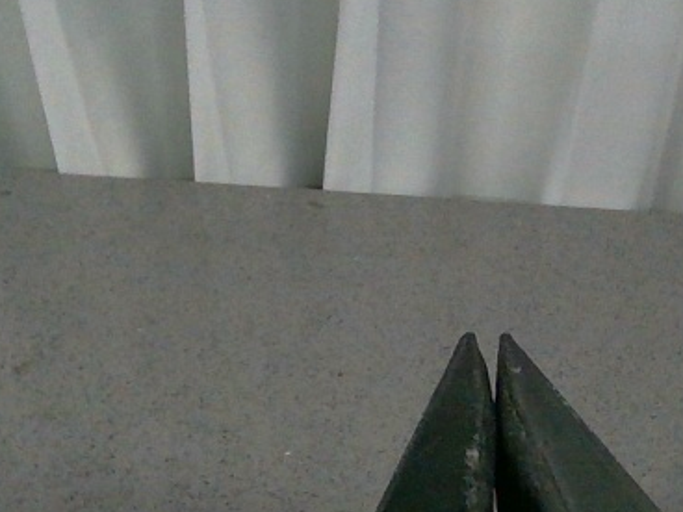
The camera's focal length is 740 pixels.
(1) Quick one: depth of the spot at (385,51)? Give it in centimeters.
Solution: 61.1
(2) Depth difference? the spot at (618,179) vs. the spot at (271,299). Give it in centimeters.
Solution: 8.6
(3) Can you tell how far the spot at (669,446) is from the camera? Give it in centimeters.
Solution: 44.2
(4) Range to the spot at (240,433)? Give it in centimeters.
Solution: 46.2
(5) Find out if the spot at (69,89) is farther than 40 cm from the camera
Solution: yes
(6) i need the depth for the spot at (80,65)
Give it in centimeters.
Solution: 64.9
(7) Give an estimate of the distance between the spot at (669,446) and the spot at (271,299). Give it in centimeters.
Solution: 29.5
